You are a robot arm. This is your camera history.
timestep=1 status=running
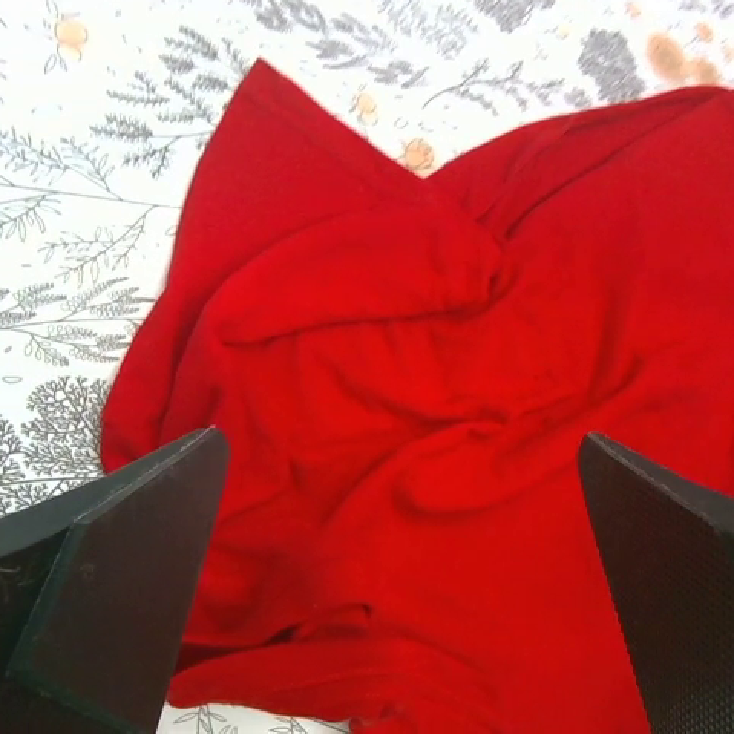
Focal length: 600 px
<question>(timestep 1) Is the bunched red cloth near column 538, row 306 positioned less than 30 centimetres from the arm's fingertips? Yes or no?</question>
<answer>Yes.</answer>
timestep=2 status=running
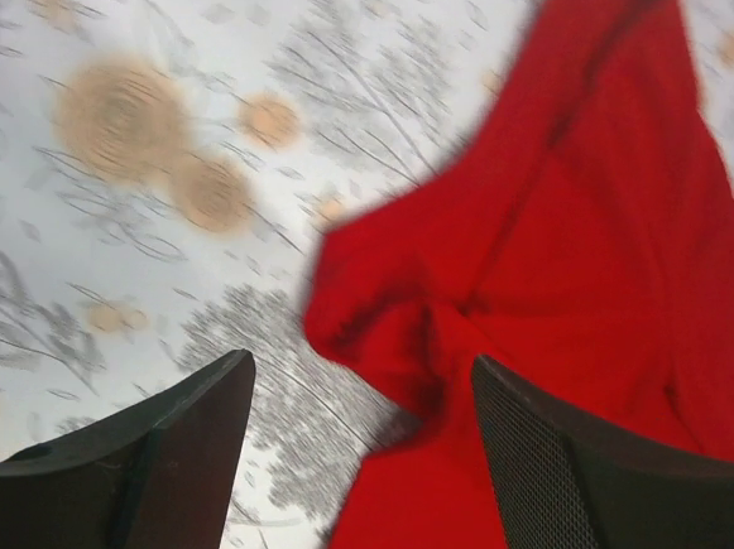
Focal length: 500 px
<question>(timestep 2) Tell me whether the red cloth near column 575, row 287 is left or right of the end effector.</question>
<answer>Right.</answer>
